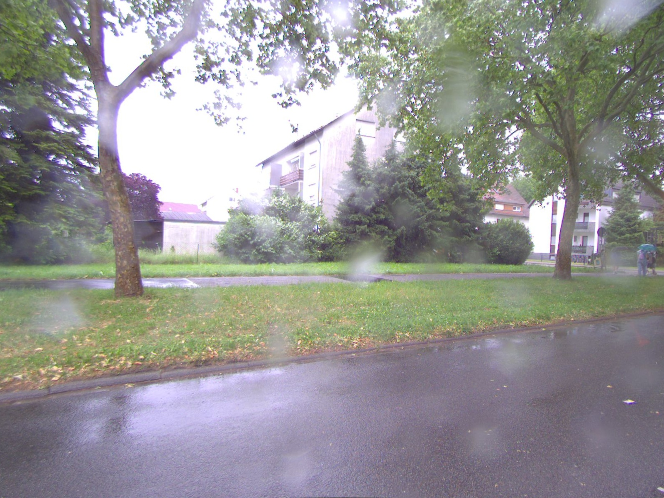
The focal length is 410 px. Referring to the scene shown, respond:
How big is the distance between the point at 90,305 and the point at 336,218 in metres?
23.7

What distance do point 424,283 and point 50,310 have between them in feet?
30.0

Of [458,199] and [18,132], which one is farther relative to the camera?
[458,199]

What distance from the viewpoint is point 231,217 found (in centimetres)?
2460

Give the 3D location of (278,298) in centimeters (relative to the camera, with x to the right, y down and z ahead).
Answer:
(-114, 101, 871)

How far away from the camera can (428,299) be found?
9403 mm

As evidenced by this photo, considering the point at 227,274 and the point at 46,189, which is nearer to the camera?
the point at 227,274

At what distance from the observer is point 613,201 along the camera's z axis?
151 ft

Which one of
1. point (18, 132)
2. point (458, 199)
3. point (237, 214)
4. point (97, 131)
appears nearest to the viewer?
point (97, 131)

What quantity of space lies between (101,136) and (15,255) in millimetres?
15781

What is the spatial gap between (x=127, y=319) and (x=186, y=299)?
1502 mm

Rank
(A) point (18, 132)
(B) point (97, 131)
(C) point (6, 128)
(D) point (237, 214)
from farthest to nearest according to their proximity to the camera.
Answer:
(D) point (237, 214), (A) point (18, 132), (C) point (6, 128), (B) point (97, 131)

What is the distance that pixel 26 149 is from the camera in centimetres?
1895

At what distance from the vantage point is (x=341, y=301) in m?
8.79

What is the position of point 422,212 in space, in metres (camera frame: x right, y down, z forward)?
(6.65, -2.59, 29.77)

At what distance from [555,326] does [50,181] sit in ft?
65.2

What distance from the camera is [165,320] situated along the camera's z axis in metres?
6.63

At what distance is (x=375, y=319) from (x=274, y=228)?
18.0 m

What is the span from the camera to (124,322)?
251 inches

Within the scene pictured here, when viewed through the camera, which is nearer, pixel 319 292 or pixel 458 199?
pixel 319 292

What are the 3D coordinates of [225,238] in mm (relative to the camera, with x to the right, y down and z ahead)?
(-6354, -588, 24541)

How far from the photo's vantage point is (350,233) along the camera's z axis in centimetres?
2951

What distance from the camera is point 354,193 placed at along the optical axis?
30251 millimetres
